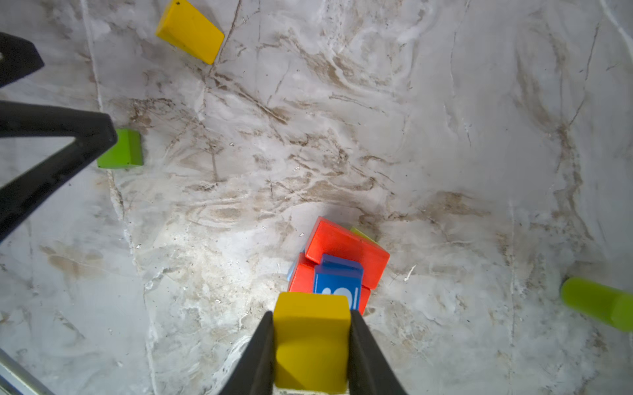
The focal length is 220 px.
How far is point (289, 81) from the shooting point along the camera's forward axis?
0.208 meters

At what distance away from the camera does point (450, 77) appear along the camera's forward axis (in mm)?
211

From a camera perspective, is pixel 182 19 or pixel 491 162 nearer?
pixel 182 19

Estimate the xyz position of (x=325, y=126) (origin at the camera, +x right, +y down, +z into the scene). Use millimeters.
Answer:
(13, -62, 210)

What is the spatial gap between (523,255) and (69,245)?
0.437 meters

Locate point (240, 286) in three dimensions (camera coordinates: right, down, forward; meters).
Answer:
(-0.069, 0.082, 0.213)

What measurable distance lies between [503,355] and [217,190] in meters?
0.320

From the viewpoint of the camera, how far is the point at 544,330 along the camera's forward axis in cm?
22.0

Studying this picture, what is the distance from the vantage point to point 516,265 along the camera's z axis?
218 mm

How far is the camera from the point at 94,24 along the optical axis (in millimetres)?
203

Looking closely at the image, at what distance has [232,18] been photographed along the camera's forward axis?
20.5 cm

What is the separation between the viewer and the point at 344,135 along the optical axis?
0.691 ft

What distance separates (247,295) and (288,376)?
0.458 ft

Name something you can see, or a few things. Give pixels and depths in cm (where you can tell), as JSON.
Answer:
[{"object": "green cylinder", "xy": [599, 303]}, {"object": "yellow wedge block", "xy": [190, 33], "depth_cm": 18.7}]

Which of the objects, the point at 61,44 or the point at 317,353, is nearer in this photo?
the point at 317,353

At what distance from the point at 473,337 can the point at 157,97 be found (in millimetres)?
374

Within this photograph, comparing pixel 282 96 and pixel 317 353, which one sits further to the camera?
pixel 282 96

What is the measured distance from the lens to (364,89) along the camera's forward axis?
0.687ft
